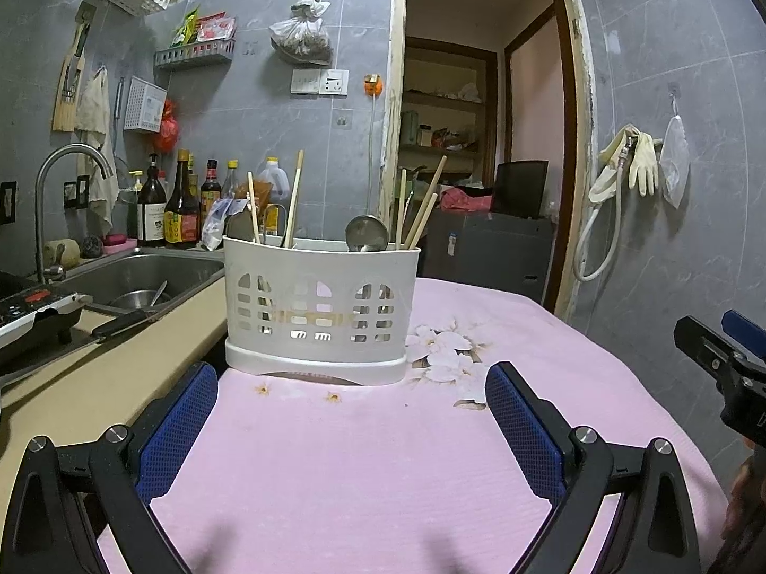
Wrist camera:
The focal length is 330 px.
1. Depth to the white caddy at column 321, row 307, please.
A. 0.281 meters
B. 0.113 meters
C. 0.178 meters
A.
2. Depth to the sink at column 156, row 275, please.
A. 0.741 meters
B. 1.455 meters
A.
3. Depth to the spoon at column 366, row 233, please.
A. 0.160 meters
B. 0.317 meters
B.
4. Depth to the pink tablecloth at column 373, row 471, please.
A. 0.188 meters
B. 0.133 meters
A.
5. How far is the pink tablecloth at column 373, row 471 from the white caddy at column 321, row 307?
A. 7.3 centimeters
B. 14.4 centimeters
B.
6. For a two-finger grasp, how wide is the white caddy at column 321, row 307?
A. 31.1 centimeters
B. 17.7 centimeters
B.
